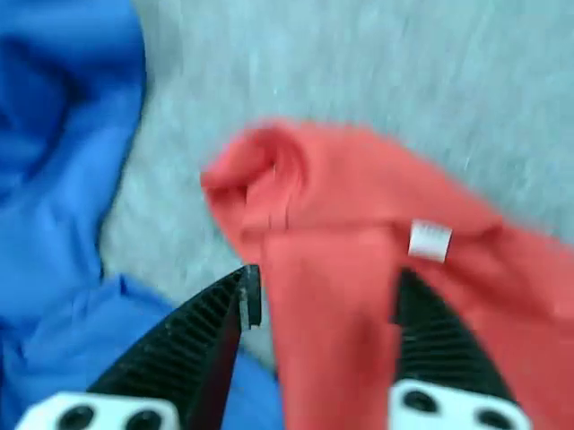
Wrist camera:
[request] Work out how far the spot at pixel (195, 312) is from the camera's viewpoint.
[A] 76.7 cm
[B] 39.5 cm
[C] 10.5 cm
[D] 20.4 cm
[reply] [C] 10.5 cm
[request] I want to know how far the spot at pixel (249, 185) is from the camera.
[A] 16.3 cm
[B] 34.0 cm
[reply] [A] 16.3 cm
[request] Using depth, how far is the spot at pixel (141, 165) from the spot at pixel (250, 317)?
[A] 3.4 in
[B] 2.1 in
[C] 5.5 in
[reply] [A] 3.4 in
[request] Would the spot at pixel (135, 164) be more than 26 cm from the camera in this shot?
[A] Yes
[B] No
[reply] [B] No
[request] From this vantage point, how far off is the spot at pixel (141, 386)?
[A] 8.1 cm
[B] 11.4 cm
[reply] [A] 8.1 cm
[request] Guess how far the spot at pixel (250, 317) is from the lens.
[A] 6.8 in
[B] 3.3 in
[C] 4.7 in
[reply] [C] 4.7 in
